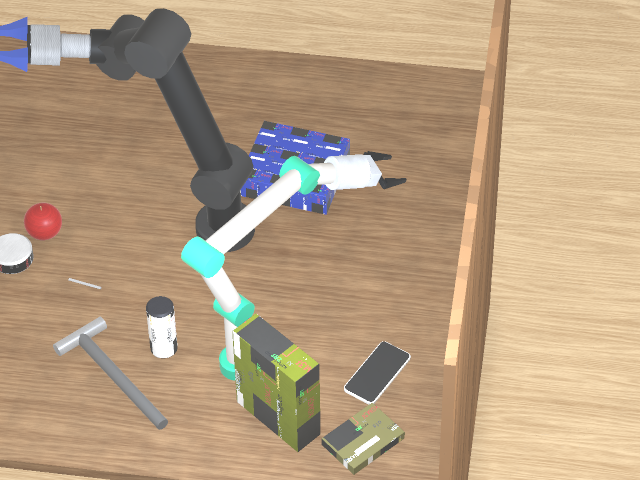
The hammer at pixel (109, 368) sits 4.4 metres from the camera.
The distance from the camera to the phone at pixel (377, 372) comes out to 4.4 metres.
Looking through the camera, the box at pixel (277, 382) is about 4.2 metres away.
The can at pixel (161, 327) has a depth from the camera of 4.4 metres.
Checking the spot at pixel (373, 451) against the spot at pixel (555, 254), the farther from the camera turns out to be the spot at pixel (555, 254).
